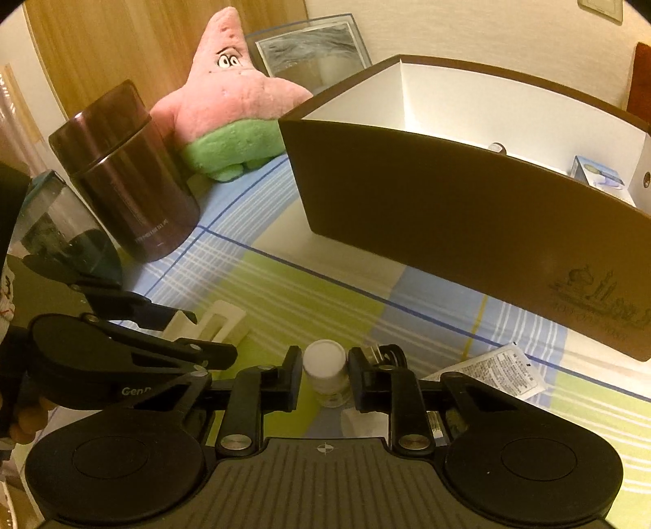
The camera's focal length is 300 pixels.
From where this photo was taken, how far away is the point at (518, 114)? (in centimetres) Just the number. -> 27.1
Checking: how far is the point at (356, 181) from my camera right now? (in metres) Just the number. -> 0.203
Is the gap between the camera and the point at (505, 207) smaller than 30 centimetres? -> Yes
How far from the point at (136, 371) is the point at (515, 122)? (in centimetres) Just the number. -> 42.7
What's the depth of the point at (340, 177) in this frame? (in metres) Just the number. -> 0.209
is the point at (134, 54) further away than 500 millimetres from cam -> No
